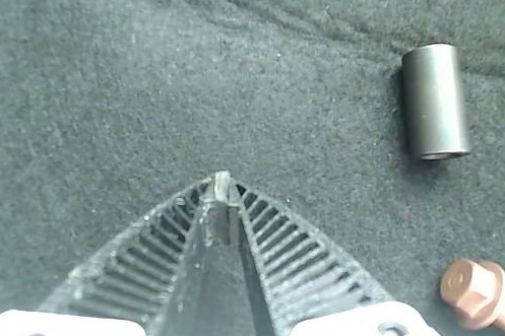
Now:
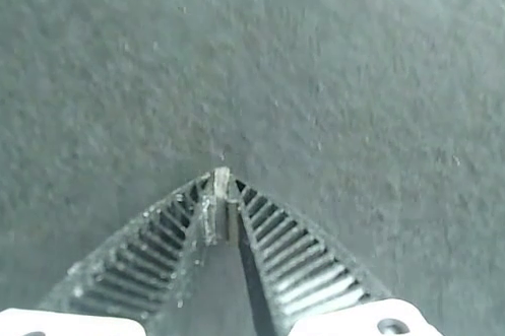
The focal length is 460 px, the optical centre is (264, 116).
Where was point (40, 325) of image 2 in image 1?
on the gripper
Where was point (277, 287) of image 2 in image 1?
moved
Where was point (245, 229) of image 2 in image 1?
on the gripper
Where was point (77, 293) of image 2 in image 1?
on the gripper
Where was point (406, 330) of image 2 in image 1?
on the gripper
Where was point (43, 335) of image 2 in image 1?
on the gripper
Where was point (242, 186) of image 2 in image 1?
on the gripper
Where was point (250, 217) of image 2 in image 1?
on the gripper
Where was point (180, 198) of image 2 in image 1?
on the gripper
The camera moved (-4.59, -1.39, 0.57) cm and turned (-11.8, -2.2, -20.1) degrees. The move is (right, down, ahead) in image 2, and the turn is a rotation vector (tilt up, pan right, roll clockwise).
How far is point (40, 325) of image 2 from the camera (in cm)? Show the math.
Same point in image 1: it moves with the camera, so can't triangulate
Depth ≈ 7.2 cm
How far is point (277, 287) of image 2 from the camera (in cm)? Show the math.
Same point in image 1: it moved, so can't triangulate
Depth ≈ 8.4 cm
